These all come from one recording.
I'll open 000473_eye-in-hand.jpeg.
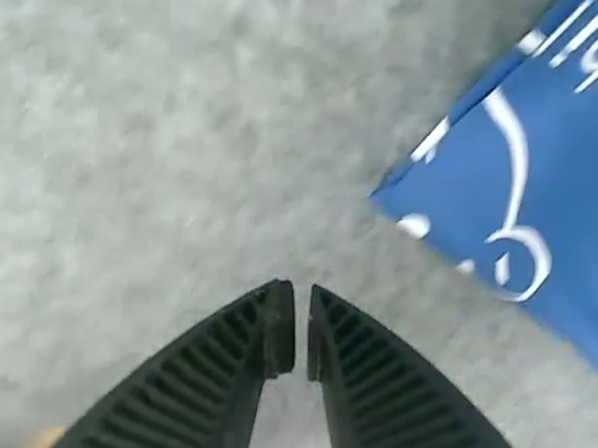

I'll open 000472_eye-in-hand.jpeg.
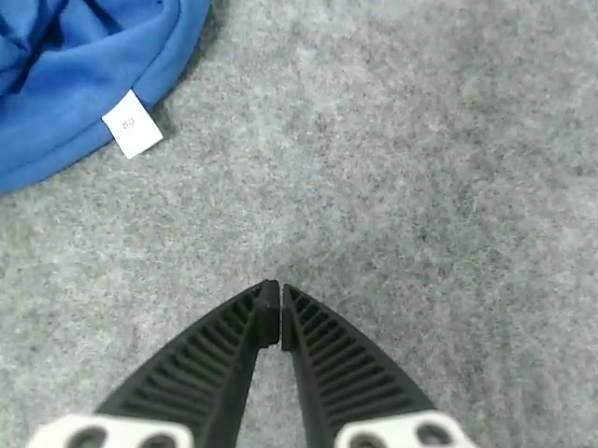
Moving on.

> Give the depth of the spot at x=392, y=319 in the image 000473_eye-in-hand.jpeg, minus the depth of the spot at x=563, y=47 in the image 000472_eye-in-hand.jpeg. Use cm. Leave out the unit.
9.2
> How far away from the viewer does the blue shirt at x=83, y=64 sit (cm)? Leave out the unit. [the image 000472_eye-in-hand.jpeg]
12.6
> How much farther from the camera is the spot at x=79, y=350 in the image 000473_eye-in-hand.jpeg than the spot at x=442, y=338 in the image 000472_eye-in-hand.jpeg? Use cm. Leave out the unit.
11.9
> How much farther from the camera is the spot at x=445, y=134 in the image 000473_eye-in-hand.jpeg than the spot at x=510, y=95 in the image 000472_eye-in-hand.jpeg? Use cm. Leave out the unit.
4.4
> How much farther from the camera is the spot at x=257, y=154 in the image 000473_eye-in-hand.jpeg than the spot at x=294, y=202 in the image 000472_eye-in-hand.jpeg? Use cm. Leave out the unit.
6.9
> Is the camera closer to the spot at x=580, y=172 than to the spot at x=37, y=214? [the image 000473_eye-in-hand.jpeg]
yes
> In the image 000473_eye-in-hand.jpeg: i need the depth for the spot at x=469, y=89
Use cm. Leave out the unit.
18.8
